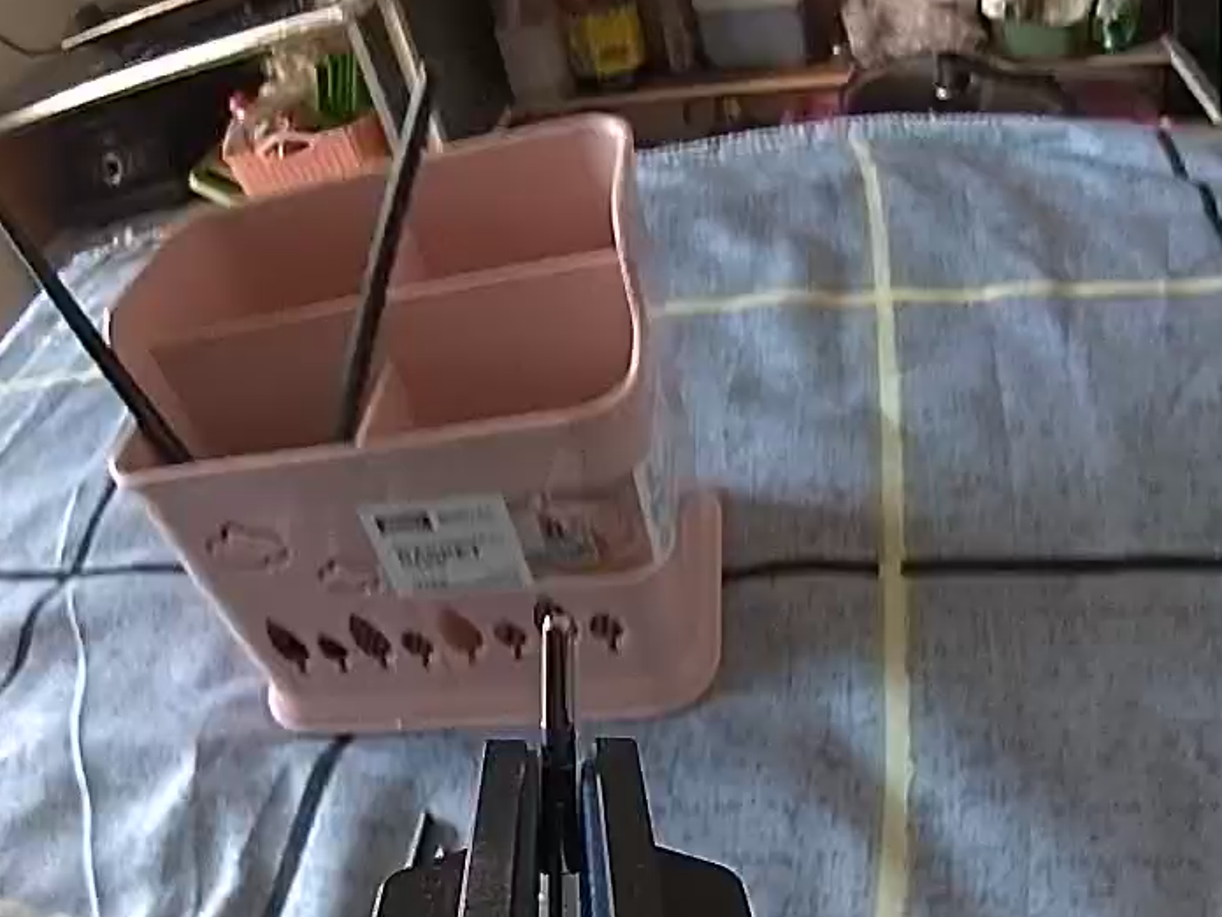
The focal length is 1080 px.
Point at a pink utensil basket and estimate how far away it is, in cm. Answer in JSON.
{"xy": [510, 469], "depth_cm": 25.7}
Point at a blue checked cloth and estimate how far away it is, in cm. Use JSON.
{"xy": [1143, 770], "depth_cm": 24.4}
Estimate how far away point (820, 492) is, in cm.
35.5
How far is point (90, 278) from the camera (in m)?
0.68
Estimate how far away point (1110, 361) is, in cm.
36.3
